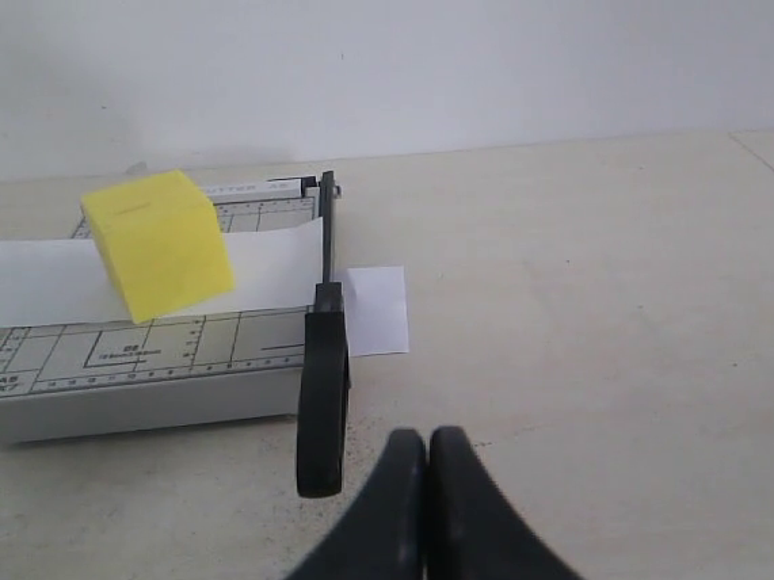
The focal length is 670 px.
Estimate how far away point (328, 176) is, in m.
0.544
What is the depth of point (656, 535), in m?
0.309
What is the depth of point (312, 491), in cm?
26.8
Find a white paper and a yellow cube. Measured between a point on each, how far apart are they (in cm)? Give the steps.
White paper: pixel (374, 292), depth ≈ 47.7 cm
Yellow cube: pixel (155, 226), depth ≈ 37.6 cm
Difference in the image plane ≈ 11.9 cm
Depth difference = 47.7 - 37.6 = 10.1 cm
Total distance = √(difference in the image plane² + depth difference²) = √(11.9² + 10.1²) = 15.6 cm
